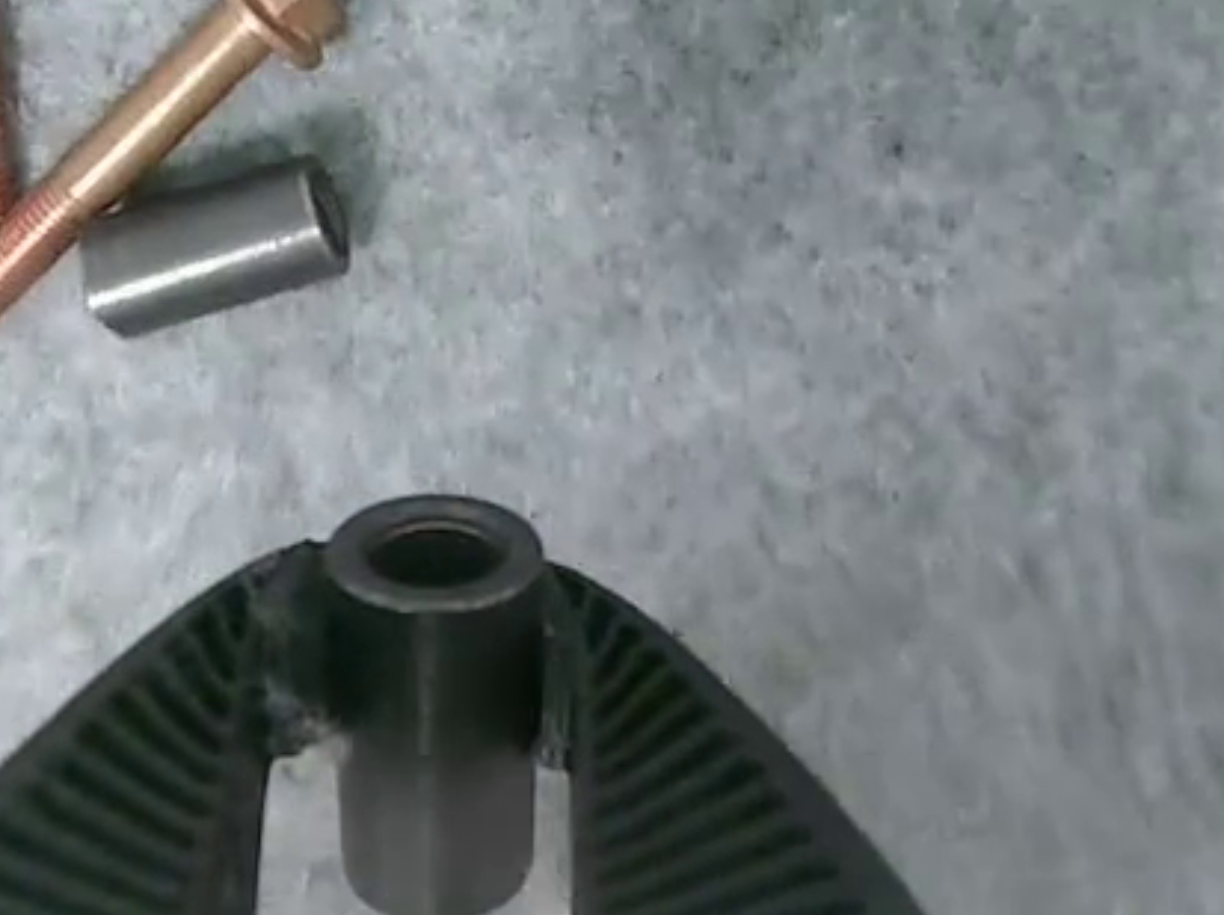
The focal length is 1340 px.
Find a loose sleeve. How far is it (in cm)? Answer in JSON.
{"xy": [220, 247], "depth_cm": 18.0}
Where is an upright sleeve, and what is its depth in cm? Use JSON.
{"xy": [431, 715], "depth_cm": 11.5}
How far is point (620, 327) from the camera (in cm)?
19.4
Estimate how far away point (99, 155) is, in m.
0.18
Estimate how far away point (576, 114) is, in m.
0.19
